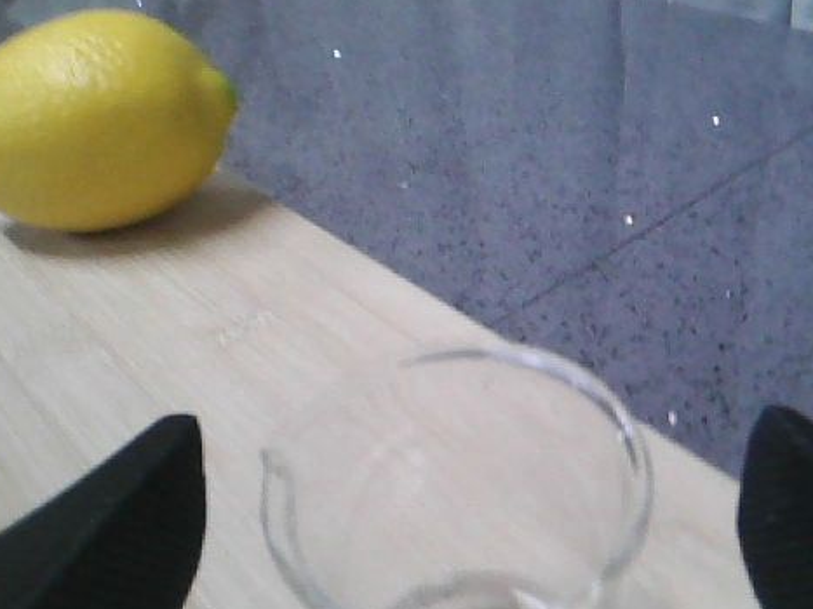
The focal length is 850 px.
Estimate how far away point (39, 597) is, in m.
0.07
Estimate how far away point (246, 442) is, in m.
0.19
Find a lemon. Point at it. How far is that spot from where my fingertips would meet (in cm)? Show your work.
Where the fingertips would meet: pixel (492, 470), depth ≈ 11.7 cm
Lemon: pixel (89, 119), depth ≈ 24.3 cm
Ahead = object depth - fingertip depth = 24.3 - 11.7 = 12.6 cm
Right of the fingertips ≈ -11.3 cm
Down from the fingertips ≈ -6.6 cm
Total distance = √(ahead² + right² + down²) = √(12.6² + (-11.3)² + (-6.6)²) = 18.2 cm
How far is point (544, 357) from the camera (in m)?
0.21
